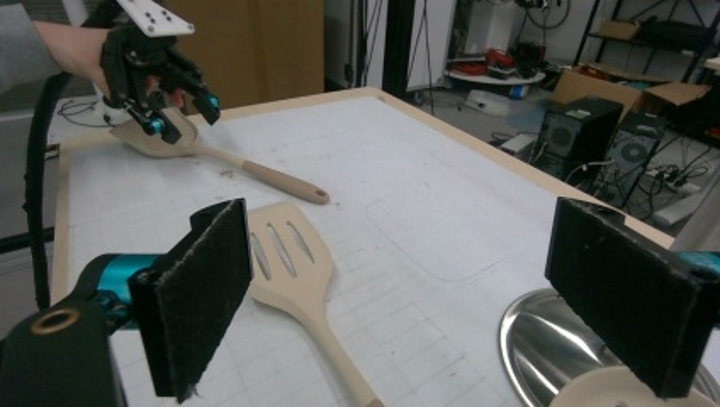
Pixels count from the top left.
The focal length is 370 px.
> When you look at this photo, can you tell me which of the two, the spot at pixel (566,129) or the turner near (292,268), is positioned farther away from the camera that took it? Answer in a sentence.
Comparing the spot at pixel (566,129) with the turner near (292,268), the object at greater depth is the spot at pixel (566,129).
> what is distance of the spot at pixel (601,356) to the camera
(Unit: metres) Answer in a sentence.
The estimated depth of the spot at pixel (601,356) from the camera is 0.263m.
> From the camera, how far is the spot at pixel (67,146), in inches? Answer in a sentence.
Looking through the camera, the spot at pixel (67,146) is about 20.4in away.
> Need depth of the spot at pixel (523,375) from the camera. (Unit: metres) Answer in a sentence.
The distance from the camera to the spot at pixel (523,375) is 0.255m.
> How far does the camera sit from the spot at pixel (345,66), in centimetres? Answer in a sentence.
Looking through the camera, the spot at pixel (345,66) is about 224.1cm away.
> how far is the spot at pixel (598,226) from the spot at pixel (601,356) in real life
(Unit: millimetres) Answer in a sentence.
The real-world distance between the spot at pixel (601,356) and the spot at pixel (598,226) is approximately 244mm.
